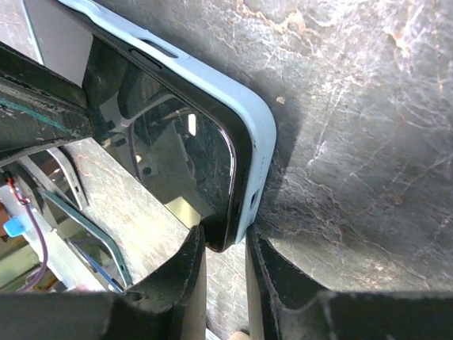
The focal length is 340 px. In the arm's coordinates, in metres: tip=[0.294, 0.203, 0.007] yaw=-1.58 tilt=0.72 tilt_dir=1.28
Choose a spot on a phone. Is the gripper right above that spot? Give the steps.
Phone: pixel (184, 126)
Where the gripper would land: (242, 218)
Gap right in the picture ≈ -0.013 m
Gap up in the picture ≈ 0.049 m
Picture right, in the arm's axes = (cos(yaw), sin(yaw)) = (cos(-1.58), sin(-1.58)) = (-0.009, -1.000)
Picture up, in the arm's axes = (-sin(yaw), cos(yaw)) = (1.000, -0.009)
Move = gap right × picture right + gap up × picture up = -0.013 × (-0.009, -1.000) + 0.049 × (1.000, -0.009) = (0.049, 0.013) m
Target = tip + move = (0.294, 0.203) + (0.049, 0.013) = (0.343, 0.216) m
Length of the move = √(0.049² + 0.013²) = 0.051 m
Lined up (within 0.02 m)? 0.051 ≥ 0.02, so no
